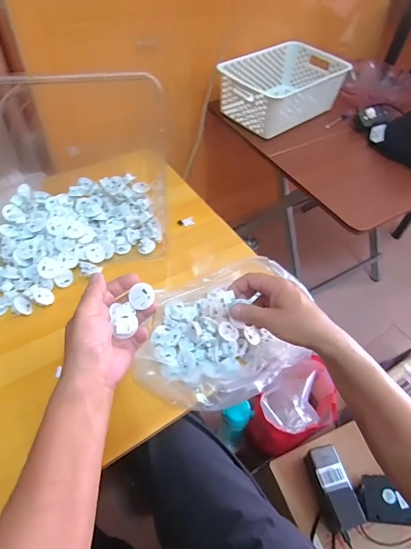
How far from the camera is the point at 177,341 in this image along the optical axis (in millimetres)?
526

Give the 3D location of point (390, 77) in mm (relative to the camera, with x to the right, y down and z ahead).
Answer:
(539, -573, 1026)

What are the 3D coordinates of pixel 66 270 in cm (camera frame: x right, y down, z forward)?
(-23.6, -0.7, 59.7)

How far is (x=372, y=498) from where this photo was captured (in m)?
0.624

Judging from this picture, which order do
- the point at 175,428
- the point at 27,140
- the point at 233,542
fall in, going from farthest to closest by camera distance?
the point at 27,140, the point at 175,428, the point at 233,542

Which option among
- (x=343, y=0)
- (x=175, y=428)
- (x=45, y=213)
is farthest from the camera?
(x=343, y=0)

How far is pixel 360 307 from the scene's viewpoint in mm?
1292

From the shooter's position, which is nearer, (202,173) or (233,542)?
(233,542)

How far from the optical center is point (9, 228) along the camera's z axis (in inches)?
23.70

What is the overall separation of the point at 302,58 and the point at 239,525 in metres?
1.063

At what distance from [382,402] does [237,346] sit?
0.202 metres

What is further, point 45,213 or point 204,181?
point 204,181

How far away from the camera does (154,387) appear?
0.474 m

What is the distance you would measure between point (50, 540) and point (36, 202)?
53.1 centimetres

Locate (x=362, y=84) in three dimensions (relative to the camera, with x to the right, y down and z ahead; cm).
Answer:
(44.9, -54.2, 100.6)

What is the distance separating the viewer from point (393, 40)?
1.113 m

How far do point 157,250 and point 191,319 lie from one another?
161 mm

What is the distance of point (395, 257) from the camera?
1.489 meters

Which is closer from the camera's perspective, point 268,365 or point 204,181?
point 268,365

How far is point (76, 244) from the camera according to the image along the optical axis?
2.011 feet

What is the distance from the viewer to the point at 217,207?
117.2cm

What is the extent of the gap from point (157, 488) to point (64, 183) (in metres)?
0.642

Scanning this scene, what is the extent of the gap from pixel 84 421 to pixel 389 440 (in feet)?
1.048
